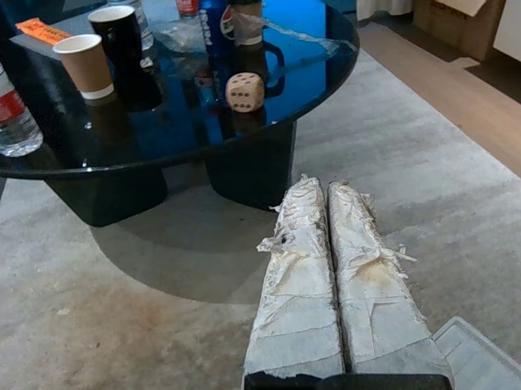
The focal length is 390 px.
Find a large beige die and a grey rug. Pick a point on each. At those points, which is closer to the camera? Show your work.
Large beige die: pixel (246, 82), depth ~ 62.7 cm
Grey rug: pixel (108, 314), depth ~ 87.5 cm
Compare the depths: 62.7 < 87.5
Closer: large beige die
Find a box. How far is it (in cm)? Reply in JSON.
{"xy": [460, 21], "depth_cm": 172.2}
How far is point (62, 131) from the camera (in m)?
0.650
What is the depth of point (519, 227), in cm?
96.8
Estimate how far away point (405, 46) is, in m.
1.860
